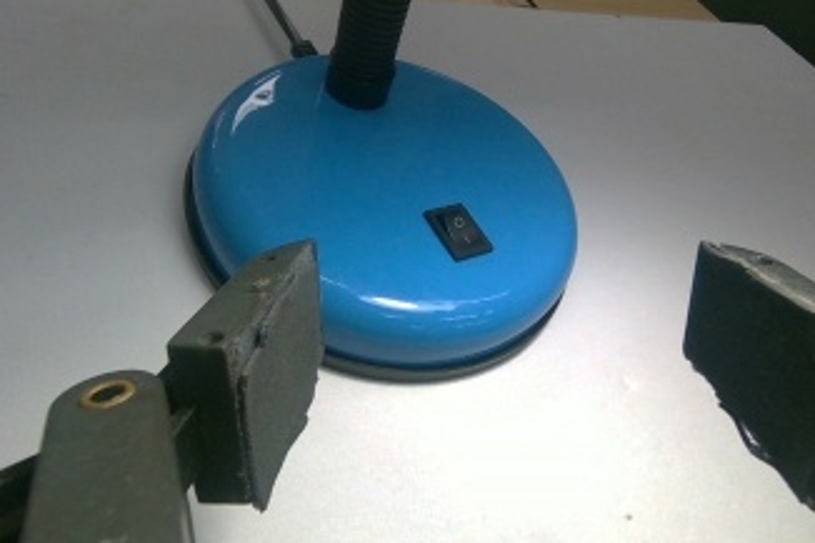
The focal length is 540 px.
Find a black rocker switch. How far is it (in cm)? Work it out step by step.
Pixel: (456, 226)
Edges: (442, 209), (474, 254)
Size in pixels = sqrt((474 - 442)^2 + (254 - 209)^2) = 55 px
Actual size: about 1.9 cm
Distance = focal length * actual size / size in pixels = 540 * 1.9 / 55 = 18.7 cm
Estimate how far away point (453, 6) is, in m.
0.33
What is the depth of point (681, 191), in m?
0.28
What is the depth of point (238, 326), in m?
0.07
